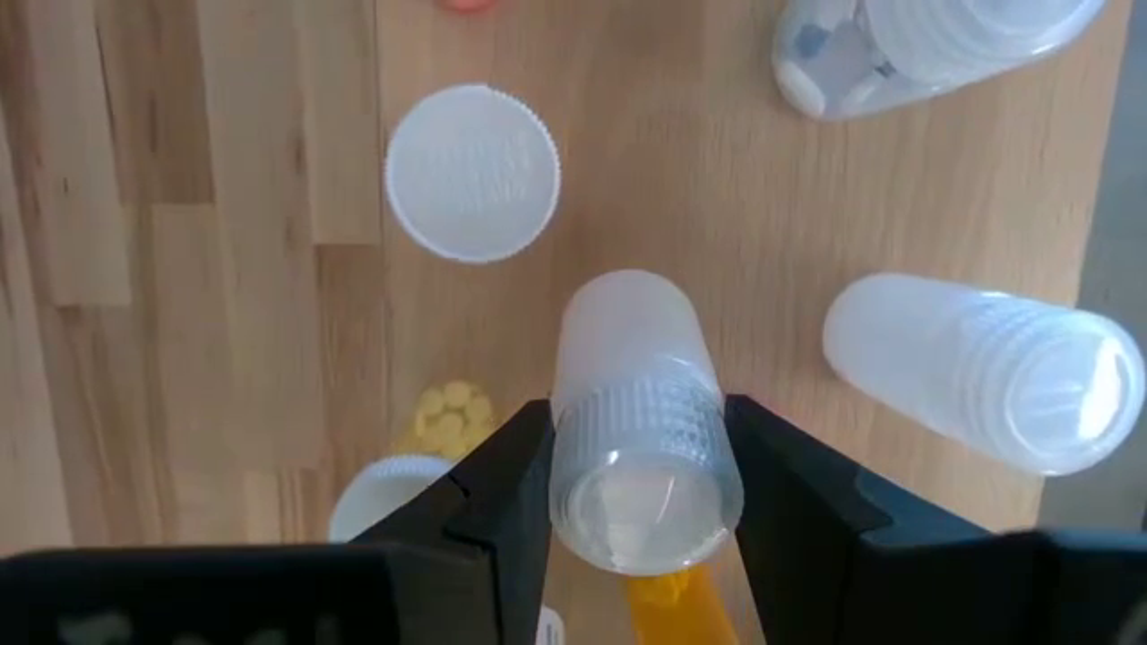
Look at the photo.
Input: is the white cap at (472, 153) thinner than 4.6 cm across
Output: yes
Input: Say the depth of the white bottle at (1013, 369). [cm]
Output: 10.5 cm
